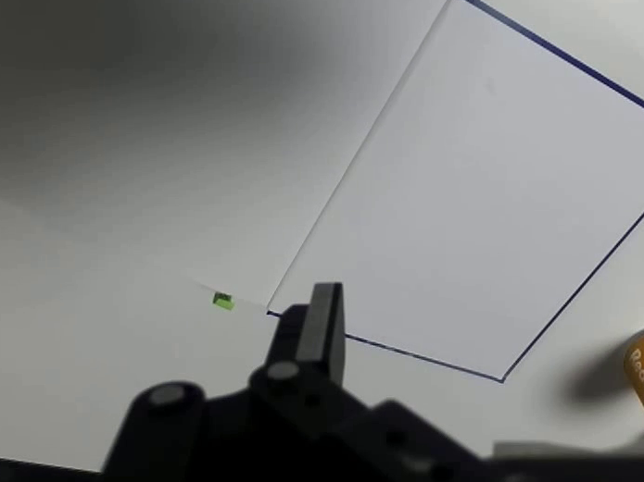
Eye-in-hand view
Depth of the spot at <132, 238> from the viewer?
43.4 cm.

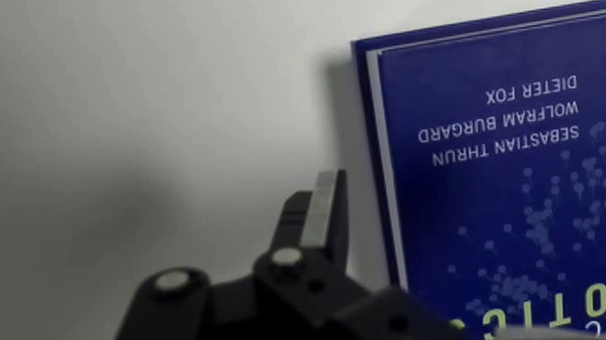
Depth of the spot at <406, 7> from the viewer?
24.2 cm.

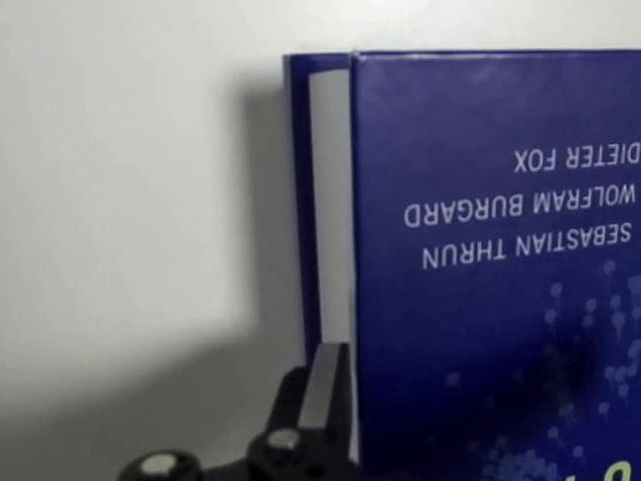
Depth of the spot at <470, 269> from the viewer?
15.4 cm.

